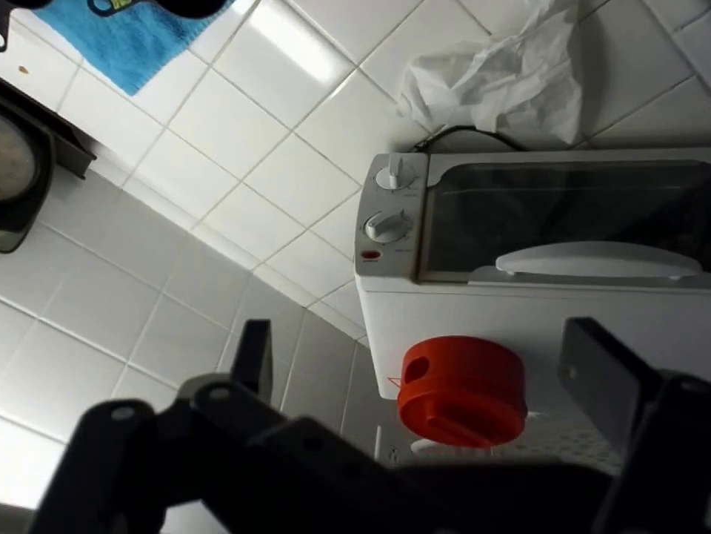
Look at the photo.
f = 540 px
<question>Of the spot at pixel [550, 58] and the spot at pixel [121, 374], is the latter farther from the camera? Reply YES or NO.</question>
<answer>YES.</answer>
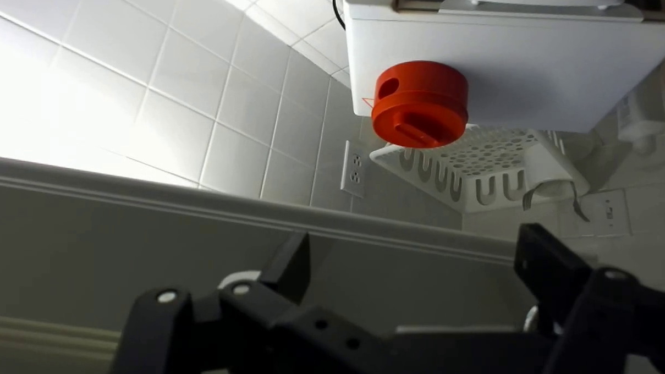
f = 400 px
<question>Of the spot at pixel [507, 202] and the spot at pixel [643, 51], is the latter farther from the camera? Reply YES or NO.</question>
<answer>NO.</answer>
